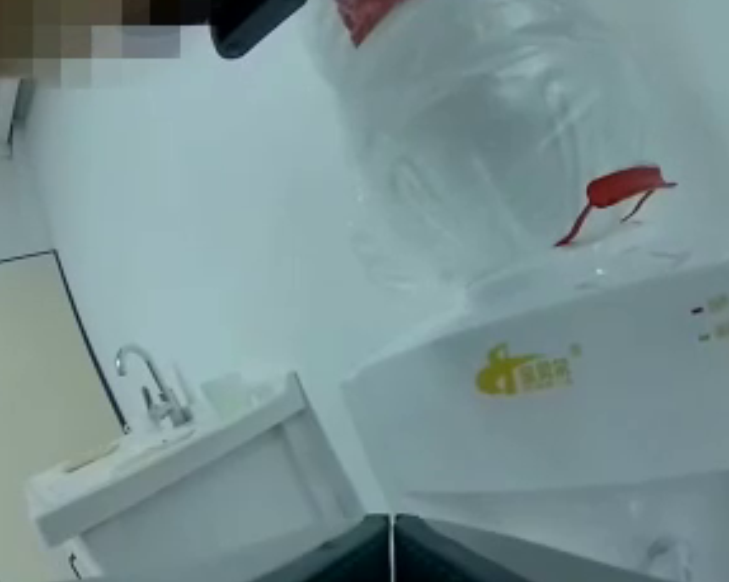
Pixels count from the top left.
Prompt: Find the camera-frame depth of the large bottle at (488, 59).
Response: ~8.4 inches

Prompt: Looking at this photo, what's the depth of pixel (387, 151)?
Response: ~11.0 inches

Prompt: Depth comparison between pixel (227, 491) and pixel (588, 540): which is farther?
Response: pixel (227, 491)

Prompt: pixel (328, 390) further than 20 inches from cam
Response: yes

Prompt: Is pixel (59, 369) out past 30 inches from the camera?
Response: yes

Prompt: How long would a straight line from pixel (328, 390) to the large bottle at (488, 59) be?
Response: ~24.3 inches

